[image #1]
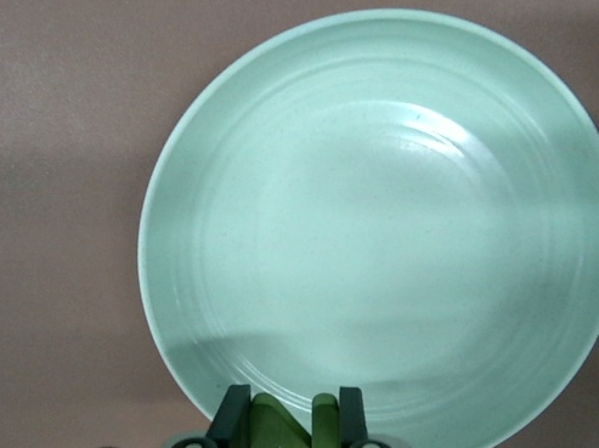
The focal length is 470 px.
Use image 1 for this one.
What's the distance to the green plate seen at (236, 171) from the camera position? About 0.199 metres
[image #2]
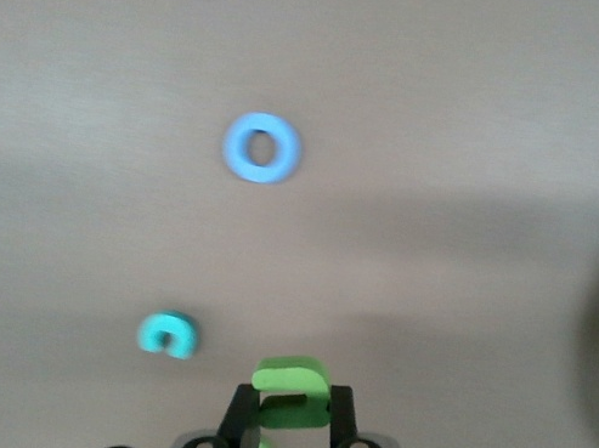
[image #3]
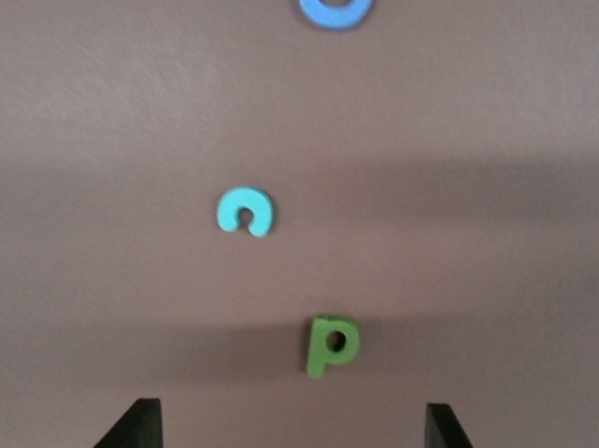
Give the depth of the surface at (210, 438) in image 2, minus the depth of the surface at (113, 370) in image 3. -0.129 metres
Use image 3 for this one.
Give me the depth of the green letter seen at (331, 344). About 0.239 metres
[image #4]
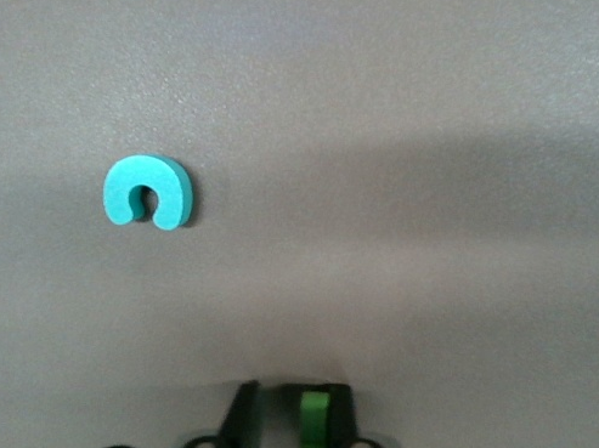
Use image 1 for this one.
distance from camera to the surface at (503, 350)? About 0.210 metres
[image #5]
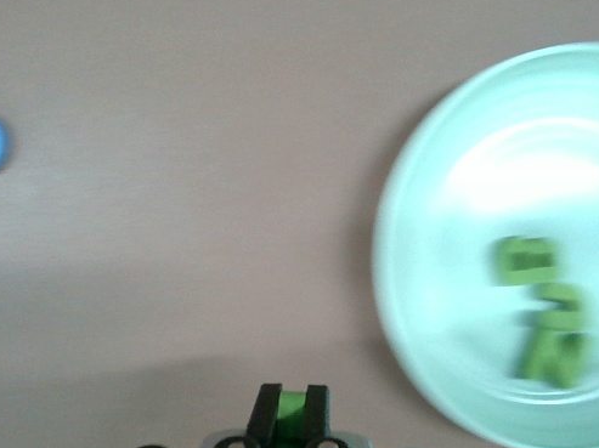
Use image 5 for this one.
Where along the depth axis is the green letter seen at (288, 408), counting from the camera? About 0.138 metres
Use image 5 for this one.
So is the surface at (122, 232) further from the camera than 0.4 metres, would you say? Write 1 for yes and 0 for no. 0
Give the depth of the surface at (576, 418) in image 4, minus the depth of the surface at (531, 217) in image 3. -0.081 metres
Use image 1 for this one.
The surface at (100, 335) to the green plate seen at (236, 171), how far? About 0.102 metres
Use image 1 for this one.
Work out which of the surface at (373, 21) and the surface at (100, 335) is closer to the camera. The surface at (373, 21)
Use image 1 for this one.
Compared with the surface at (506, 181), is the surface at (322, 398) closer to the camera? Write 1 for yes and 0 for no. 1
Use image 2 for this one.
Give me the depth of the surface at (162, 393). About 0.245 metres
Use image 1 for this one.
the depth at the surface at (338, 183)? About 0.204 metres
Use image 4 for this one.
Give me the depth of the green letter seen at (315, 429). About 0.137 metres
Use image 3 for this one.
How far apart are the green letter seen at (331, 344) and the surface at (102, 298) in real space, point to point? About 0.118 metres
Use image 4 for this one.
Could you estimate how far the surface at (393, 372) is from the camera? About 0.149 metres
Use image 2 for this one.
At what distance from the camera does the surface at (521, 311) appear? About 0.237 metres
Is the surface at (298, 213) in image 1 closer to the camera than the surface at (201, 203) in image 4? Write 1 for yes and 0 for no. 0
